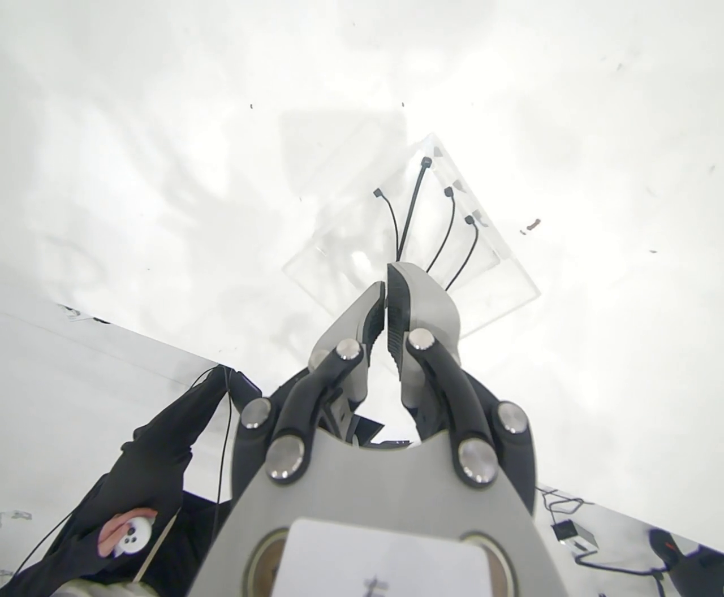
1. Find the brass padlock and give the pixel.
Brass padlock not visible
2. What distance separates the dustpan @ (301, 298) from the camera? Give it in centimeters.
Not visible
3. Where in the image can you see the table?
(169, 169)
